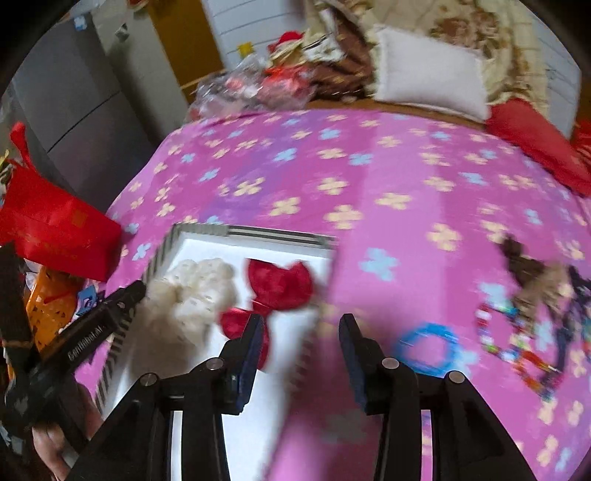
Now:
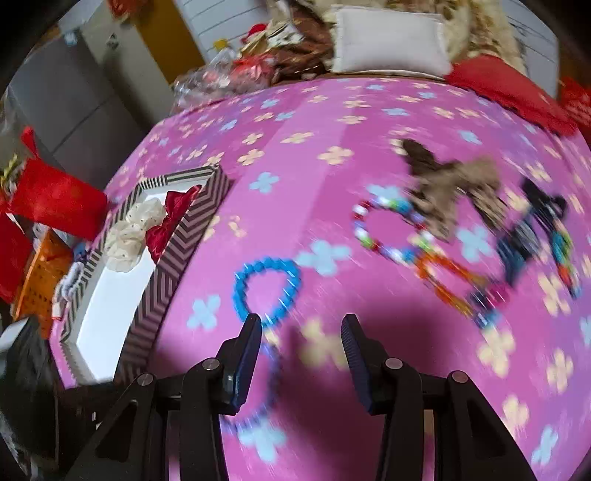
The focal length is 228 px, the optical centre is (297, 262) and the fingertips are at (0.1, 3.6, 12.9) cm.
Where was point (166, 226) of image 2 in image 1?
[261, 317]
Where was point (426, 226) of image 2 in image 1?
[525, 329]
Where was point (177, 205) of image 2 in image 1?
[277, 289]
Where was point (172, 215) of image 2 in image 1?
[270, 302]
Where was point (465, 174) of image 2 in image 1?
[550, 279]
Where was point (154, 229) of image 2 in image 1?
[235, 315]
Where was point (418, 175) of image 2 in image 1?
[514, 272]
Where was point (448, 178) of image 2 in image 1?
[540, 283]
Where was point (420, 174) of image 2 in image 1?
[515, 270]
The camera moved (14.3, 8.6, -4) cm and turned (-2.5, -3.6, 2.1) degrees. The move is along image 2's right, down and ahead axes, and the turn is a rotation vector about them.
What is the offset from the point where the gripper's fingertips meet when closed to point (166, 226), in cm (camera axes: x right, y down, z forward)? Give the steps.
Same point in image 1: (261, 317)
Lens distortion: too large to triangulate
Depth by eye ~ 24.8 cm
Right of the camera ~ -16.4 cm
Down from the camera ~ -4.4 cm
From the fingertips = (right, down, depth) - fingertips = (-16.4, -4.4, 24.8) - (0.1, 3.6, 12.9) = (-16.5, -8.0, 11.9) cm
Is that point where the fingertips would close? no
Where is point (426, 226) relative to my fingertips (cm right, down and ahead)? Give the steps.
Same point in image 1: (525, 329)
Lens distortion: too large to triangulate
Depth by eye ~ 17.1 cm
Right of the camera ~ 11.0 cm
Down from the camera ~ -3.1 cm
From the fingertips = (right, down, depth) - fingertips = (11.0, -3.1, 17.1) - (0.1, 3.6, 12.9) = (10.9, -6.7, 4.2) cm
Is that point where the fingertips would close? no
